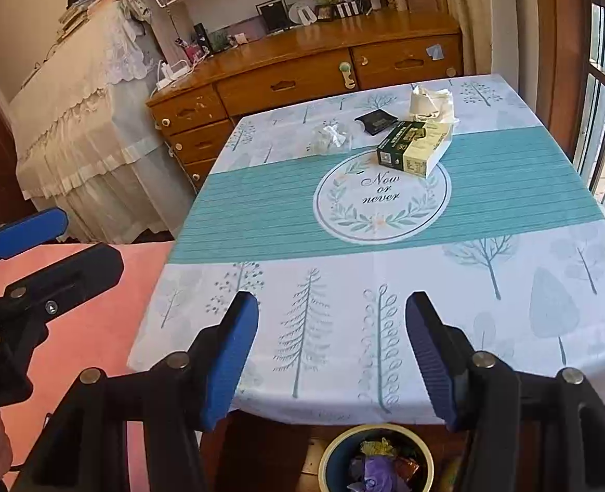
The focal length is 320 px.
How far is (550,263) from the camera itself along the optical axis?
1.017 ft

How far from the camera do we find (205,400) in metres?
0.078

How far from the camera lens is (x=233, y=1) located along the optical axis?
1.186 meters

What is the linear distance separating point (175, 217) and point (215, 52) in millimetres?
866

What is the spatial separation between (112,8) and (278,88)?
0.935 m

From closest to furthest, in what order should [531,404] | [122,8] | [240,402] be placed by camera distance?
1. [531,404]
2. [240,402]
3. [122,8]

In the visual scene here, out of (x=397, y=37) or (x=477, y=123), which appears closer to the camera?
(x=477, y=123)

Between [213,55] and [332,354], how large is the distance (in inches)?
60.32

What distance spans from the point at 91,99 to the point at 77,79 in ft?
0.587

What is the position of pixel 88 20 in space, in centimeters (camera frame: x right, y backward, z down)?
(-110.1, -100.8, -104.4)

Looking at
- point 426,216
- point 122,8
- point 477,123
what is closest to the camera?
point 426,216

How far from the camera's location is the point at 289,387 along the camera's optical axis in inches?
13.67

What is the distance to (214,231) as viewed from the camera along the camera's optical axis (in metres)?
0.564

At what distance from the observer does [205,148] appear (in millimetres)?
1265

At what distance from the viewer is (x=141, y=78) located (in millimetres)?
1206

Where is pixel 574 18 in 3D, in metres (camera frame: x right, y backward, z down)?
(0.655, -0.412, -0.534)

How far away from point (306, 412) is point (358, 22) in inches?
50.31

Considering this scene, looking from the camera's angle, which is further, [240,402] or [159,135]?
[159,135]

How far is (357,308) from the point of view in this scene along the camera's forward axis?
383mm

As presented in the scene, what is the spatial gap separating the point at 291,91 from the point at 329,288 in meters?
0.831

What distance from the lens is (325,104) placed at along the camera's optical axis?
2.464 ft

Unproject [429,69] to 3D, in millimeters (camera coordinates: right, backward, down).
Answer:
(394, -840, -549)

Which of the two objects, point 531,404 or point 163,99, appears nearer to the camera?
point 531,404
